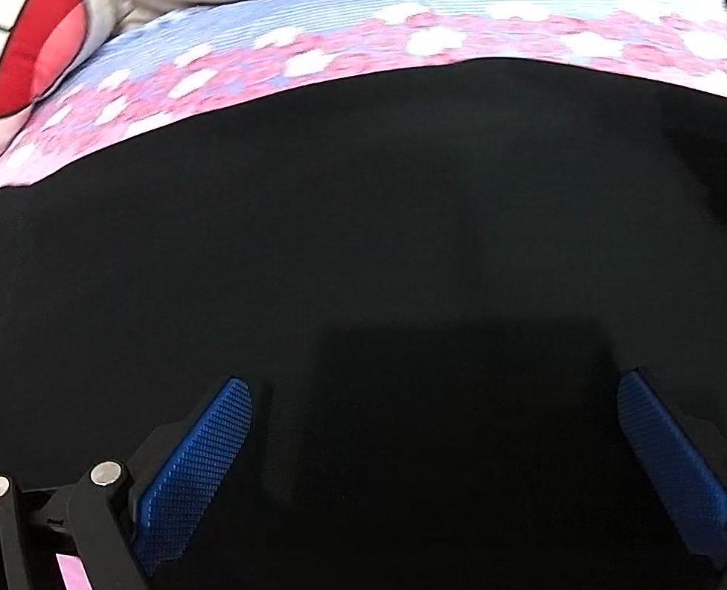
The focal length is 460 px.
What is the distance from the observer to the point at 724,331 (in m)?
0.112

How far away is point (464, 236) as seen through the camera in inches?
5.90

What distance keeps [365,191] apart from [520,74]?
89 millimetres

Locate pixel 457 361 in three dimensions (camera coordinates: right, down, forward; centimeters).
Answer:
(2.7, 2.0, 13.1)

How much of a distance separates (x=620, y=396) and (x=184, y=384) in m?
0.135

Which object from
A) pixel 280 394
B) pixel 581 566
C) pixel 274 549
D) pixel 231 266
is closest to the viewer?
pixel 581 566

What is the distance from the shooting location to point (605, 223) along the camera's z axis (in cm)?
13.8

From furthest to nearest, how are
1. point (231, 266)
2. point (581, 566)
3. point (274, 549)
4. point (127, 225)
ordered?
point (127, 225), point (231, 266), point (274, 549), point (581, 566)

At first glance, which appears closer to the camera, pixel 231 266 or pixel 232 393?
pixel 232 393

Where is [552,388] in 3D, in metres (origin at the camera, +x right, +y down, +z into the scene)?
(0.052, 0.027, 0.119)

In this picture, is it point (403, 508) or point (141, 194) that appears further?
point (141, 194)

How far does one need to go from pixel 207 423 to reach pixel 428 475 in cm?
6.0

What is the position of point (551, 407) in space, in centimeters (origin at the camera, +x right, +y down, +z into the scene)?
(5.1, 3.2, 11.7)

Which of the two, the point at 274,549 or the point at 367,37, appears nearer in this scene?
the point at 274,549

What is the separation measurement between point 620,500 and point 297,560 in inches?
3.55

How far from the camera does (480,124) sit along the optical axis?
0.562 feet

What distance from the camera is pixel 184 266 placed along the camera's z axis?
17.6 centimetres

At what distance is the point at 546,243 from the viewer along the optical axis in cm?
14.1

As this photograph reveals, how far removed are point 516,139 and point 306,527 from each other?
155mm

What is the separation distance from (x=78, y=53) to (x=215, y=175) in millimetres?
434

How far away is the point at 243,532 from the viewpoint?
0.121 m

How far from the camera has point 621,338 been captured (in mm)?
120

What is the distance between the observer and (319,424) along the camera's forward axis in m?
0.133
